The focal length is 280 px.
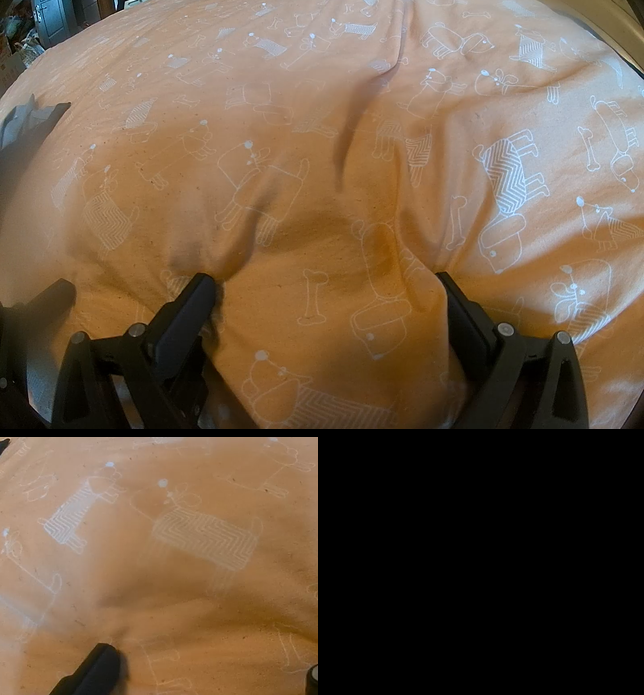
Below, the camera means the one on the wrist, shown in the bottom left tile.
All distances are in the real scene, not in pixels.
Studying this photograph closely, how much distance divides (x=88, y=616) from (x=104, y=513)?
0.055 metres

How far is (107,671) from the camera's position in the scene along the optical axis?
105 mm

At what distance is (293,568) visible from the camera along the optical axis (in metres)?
0.103

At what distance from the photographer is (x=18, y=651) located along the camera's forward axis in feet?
0.436

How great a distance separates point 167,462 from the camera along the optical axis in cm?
15.4

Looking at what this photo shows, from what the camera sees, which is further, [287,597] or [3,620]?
[3,620]

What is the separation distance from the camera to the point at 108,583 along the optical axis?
0.420 feet

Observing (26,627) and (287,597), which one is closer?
(287,597)

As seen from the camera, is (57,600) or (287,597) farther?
(57,600)

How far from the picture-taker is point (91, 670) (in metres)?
0.097

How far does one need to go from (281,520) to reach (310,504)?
0.057 ft

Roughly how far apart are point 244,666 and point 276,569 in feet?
0.135

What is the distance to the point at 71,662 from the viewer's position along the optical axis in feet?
0.400

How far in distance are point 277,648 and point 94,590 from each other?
85 millimetres

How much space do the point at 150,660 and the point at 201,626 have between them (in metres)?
0.026

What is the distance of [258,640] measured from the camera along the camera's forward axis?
99 millimetres

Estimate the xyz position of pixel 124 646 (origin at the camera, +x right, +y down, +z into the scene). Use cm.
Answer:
(-1.6, 3.5, 11.7)

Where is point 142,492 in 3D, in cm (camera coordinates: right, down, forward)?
(-1.0, -4.0, 14.7)

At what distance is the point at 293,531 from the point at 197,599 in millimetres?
51

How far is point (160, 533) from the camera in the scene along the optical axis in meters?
0.127

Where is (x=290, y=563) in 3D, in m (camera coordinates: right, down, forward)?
(0.053, -0.001, 0.104)
